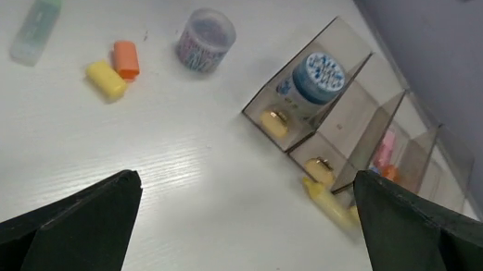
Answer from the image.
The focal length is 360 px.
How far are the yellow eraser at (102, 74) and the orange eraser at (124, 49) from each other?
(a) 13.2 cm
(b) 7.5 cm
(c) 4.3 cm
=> (c)
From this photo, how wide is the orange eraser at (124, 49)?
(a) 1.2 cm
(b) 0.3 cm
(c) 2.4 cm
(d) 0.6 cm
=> (c)
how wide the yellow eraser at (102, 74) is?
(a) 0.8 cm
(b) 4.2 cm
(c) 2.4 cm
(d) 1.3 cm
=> (c)
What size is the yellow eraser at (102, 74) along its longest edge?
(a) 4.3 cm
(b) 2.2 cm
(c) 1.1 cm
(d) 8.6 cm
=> (a)
